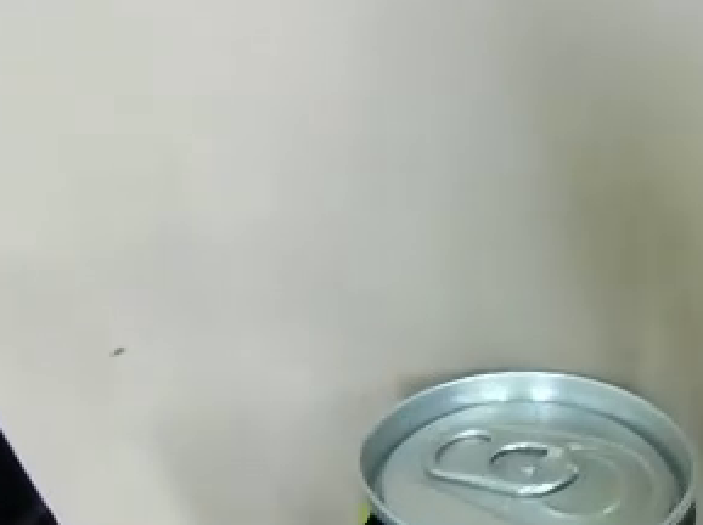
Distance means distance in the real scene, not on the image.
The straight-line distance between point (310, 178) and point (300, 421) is 4.8cm.
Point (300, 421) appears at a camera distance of 16.6cm.
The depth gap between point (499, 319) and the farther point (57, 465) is 4.9cm.
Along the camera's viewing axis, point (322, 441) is 16.6cm out.
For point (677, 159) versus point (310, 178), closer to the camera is point (677, 159).
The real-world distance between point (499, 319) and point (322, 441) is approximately 4.4cm.
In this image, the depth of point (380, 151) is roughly 14.2cm.
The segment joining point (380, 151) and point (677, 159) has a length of 4.7cm.
